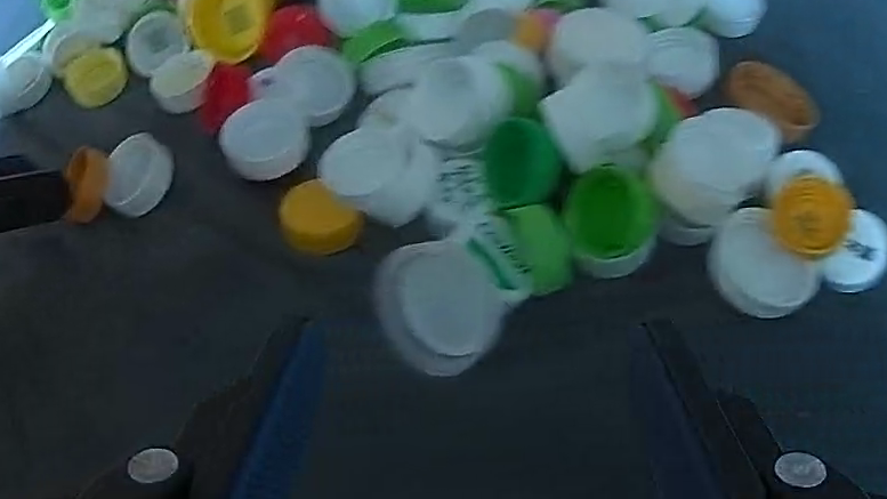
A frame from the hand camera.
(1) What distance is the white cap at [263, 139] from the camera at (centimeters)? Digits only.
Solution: 25.3
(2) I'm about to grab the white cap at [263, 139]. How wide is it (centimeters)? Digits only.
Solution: 3.3
